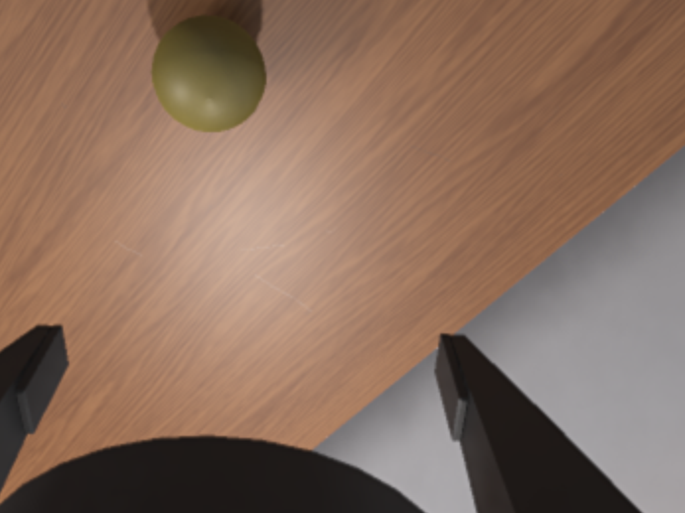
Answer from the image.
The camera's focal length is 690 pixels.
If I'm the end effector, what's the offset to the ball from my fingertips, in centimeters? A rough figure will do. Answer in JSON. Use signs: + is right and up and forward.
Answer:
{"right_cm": -3, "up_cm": 1, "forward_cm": 20}
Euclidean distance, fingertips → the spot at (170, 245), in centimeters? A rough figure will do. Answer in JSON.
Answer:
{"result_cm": 31}
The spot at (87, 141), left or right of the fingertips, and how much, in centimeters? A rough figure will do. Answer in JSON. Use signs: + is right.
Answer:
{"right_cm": -11}
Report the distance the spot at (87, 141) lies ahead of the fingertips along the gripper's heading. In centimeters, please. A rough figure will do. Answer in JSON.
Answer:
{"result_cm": 26}
